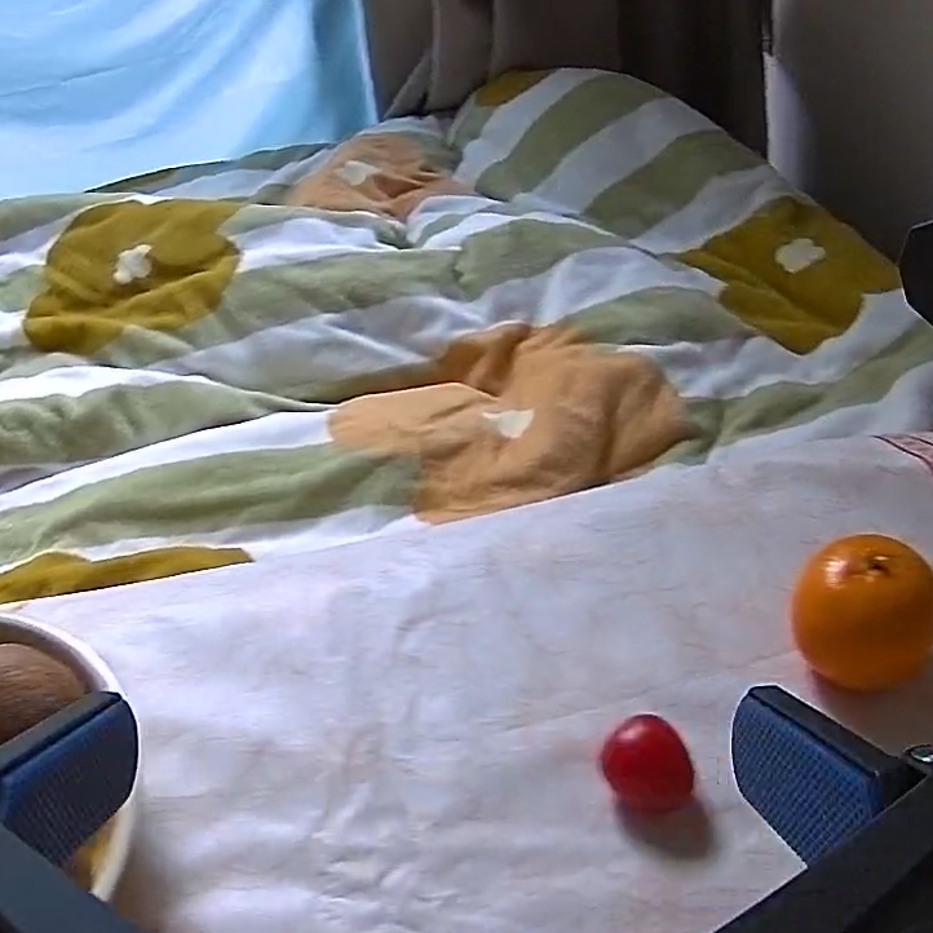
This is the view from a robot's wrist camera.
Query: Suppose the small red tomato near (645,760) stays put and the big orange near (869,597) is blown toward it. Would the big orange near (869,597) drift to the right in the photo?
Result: no
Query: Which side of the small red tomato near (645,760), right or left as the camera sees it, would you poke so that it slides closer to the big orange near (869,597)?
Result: left
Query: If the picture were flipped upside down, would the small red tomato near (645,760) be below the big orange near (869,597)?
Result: no
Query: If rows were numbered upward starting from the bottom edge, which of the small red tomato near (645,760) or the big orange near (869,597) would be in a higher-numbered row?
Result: the big orange
